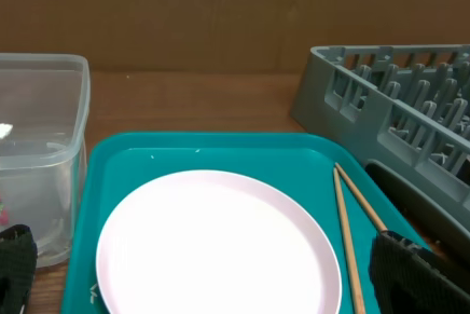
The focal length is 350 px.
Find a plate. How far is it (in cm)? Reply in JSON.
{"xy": [215, 247], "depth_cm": 29.2}
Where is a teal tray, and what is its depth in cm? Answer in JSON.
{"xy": [288, 159], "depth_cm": 42.2}
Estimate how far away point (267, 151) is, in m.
0.43
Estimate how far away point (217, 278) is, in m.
0.27
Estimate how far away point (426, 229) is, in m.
0.35
